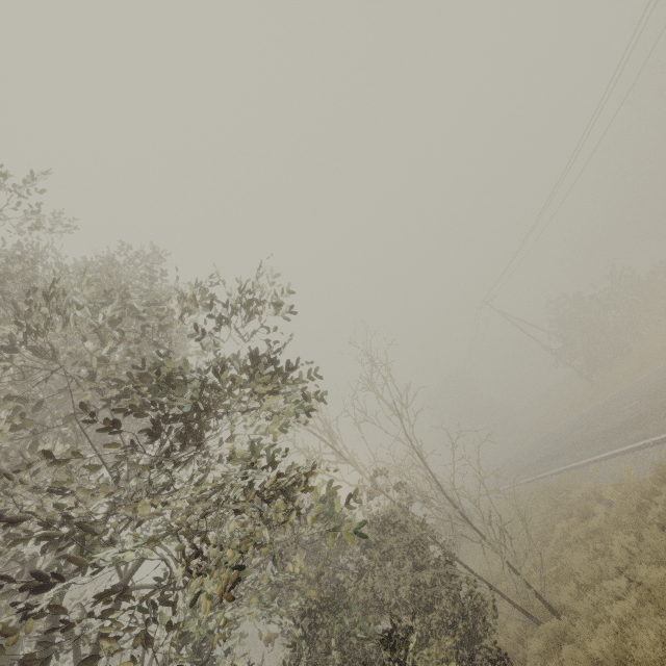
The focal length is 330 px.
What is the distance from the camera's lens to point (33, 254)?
7043mm

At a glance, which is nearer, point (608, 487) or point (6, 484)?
point (6, 484)

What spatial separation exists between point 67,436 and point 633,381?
27967 millimetres

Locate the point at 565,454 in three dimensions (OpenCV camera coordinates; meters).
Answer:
(13.60, 7.09, 19.47)

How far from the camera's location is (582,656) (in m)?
6.48

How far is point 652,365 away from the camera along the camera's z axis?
65.8 feet

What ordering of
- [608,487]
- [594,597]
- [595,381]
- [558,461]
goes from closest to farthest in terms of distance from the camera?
[594,597], [608,487], [558,461], [595,381]

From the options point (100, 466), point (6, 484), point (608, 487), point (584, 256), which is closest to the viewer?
point (100, 466)

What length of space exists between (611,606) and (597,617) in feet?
1.35

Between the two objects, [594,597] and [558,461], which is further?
[558,461]

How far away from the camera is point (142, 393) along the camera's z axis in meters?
4.11

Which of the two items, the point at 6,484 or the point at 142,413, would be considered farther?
the point at 6,484

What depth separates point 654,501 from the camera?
9266mm

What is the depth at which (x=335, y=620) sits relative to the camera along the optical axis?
7117mm

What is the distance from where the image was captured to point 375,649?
337 inches

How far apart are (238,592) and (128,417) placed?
15.5 feet

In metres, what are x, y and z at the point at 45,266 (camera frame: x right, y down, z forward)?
(-6.43, -1.48, 7.45)

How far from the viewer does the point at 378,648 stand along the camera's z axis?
861cm
